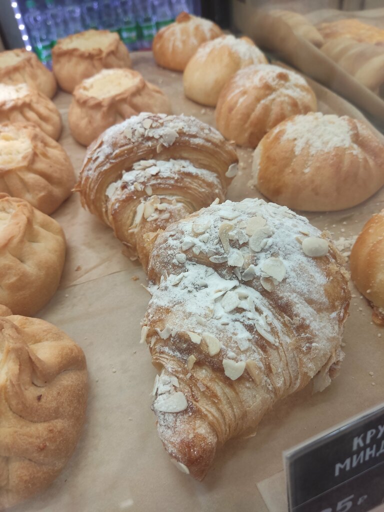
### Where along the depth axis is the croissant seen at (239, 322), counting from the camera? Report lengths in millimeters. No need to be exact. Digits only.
317

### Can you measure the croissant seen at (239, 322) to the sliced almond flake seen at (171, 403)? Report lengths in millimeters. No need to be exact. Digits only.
52

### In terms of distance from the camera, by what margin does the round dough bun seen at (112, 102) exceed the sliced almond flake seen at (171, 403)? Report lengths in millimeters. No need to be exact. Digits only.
232

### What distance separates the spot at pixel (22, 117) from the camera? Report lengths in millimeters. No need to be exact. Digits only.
558

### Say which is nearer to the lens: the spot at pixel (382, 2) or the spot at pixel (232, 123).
spot at pixel (382, 2)

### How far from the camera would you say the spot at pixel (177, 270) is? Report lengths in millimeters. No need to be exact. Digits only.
346

